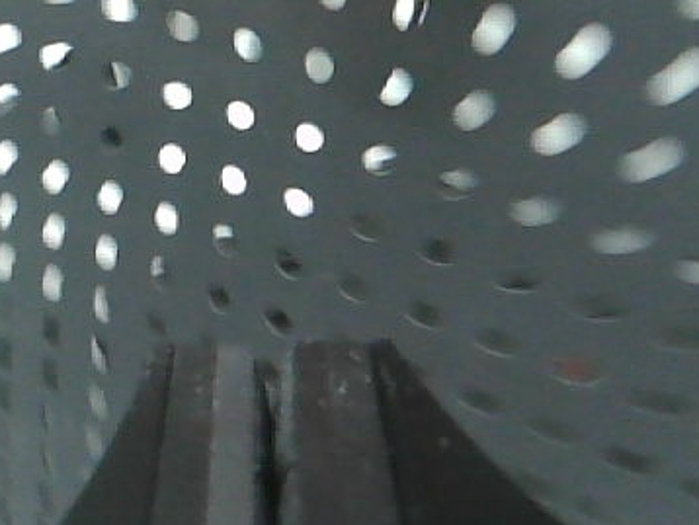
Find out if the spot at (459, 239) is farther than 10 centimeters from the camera Yes.
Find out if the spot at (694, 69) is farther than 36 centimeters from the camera No.
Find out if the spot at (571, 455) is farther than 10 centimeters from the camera Yes.
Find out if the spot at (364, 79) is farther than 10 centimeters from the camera Yes.
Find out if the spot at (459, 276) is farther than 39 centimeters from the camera No.
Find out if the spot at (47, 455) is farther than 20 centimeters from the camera Yes.
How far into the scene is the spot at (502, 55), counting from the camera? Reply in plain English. The camera sees the spot at (502, 55) at a depth of 18.7 centimeters.
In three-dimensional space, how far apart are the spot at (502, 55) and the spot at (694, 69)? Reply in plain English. Straight-line distance, the spot at (502, 55) to the spot at (694, 69): 3.4 centimeters.
